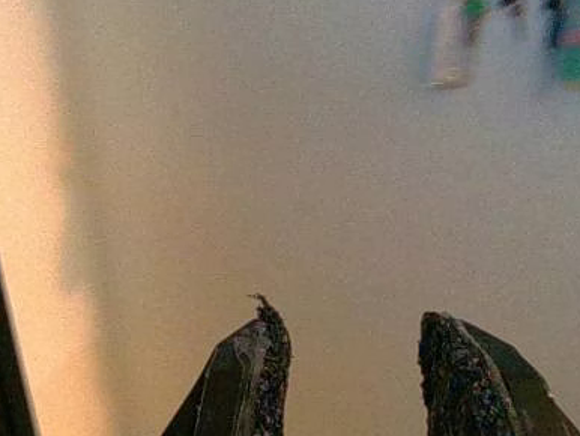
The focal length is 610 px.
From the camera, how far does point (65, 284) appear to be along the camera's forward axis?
0.92 meters

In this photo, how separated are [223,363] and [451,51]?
0.61 meters

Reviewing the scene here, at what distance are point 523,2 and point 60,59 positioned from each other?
607 millimetres

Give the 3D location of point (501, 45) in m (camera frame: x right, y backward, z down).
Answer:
(0.219, -0.635, -0.177)

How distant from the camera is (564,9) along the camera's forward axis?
0.60 m

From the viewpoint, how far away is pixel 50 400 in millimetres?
921

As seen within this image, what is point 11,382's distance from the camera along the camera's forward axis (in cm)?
85.2

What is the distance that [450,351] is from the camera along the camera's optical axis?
94 millimetres

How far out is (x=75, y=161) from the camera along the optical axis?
91.3 cm

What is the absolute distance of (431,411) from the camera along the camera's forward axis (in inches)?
3.87

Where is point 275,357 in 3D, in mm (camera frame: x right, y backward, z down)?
(-2, -100, 23)

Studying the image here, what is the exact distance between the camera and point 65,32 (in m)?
0.87

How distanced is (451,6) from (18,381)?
2.476 feet

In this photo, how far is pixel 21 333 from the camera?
0.87 m

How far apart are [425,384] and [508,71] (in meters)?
0.60

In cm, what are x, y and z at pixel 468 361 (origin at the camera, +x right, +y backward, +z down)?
(2.6, -8.8, 2.1)
